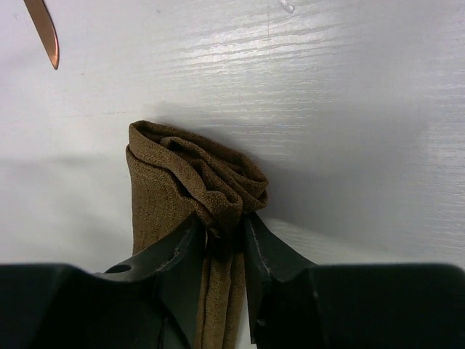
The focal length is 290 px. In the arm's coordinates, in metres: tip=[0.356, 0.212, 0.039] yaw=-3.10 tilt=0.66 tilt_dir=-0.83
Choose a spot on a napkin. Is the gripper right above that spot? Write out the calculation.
Napkin: pixel (192, 174)
Spot straight below the gripper: (223, 213)
Offset right in the image ≈ -0.011 m
Offset up in the image ≈ 0.022 m
Image right, in the arm's axes = (cos(yaw), sin(yaw)) = (cos(-3.10), sin(-3.10)) = (-0.999, -0.042)
Image up, in the arm's axes = (-sin(yaw), cos(yaw)) = (0.042, -0.999)
Move = offset right × image right + offset up × image up = -0.011 × (-0.999, -0.042) + 0.022 × (0.042, -0.999) = (0.012, -0.022) m
Goal = tip + move = (0.356, 0.212) + (0.012, -0.022) = (0.368, 0.190) m
Distance to move = √(0.012² + (-0.022)²) = 0.025 m
Lined up (within 0.02 m)? 0.025 ≥ 0.02, so no
